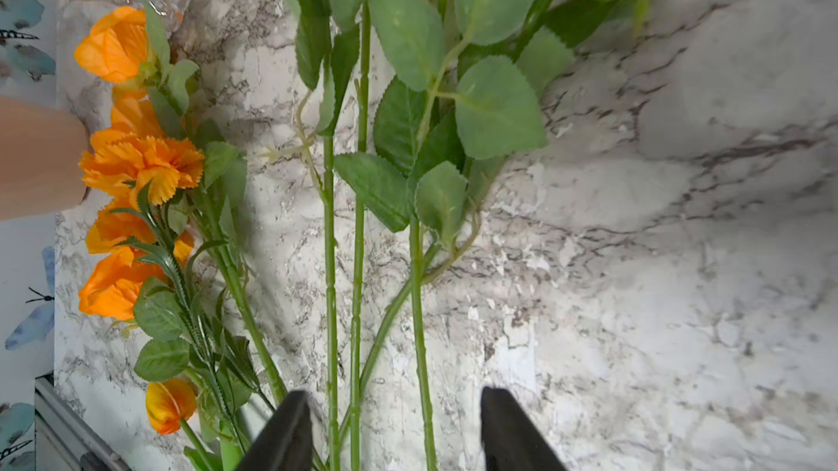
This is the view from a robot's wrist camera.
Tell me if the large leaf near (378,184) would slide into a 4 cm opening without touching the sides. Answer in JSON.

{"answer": true}

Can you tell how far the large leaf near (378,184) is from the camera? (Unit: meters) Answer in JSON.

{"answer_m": 0.188}

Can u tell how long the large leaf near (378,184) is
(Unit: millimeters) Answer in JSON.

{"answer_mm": 41}

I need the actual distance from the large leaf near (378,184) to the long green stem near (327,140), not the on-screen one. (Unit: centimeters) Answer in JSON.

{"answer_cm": 3.6}

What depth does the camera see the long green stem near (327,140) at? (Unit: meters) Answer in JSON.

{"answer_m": 0.201}

